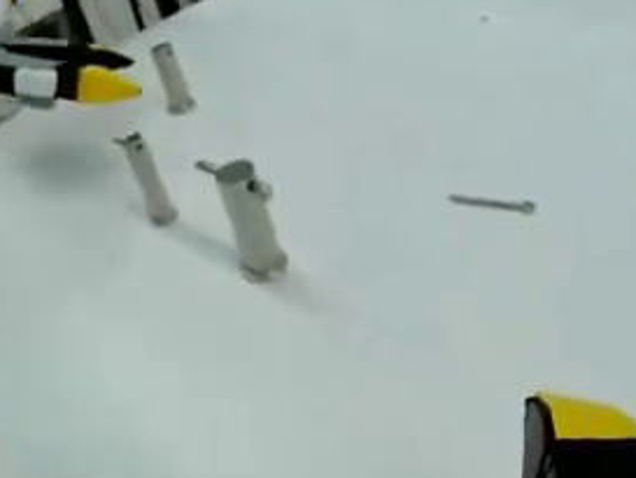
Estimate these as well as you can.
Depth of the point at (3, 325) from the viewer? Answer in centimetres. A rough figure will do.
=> 26 cm.
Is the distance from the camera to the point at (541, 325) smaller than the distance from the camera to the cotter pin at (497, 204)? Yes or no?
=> Yes.
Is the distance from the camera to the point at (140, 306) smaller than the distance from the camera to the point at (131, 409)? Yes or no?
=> No.
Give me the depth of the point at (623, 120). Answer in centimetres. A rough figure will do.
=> 31 cm.
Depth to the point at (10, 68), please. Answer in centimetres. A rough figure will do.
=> 29 cm.
